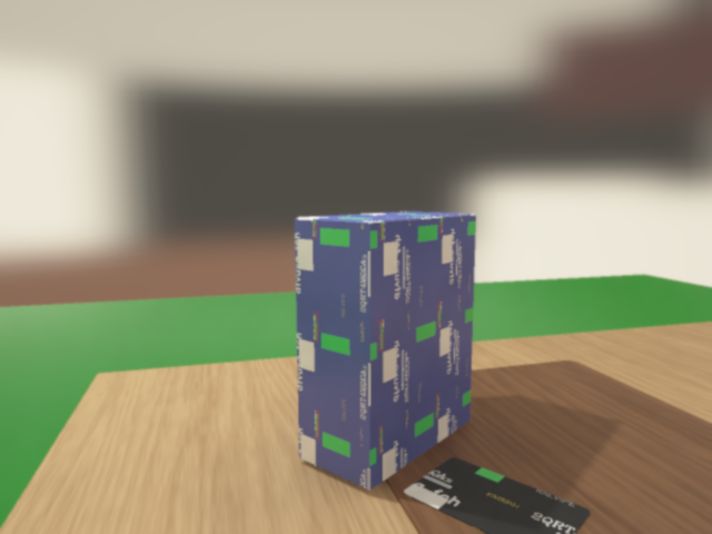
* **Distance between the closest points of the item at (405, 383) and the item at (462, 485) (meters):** 0.015
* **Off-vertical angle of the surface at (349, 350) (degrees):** 0
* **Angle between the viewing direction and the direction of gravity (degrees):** 82
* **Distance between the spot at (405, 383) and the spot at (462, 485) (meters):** 0.066
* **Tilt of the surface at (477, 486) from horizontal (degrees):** 0
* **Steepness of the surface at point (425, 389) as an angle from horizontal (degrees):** 90
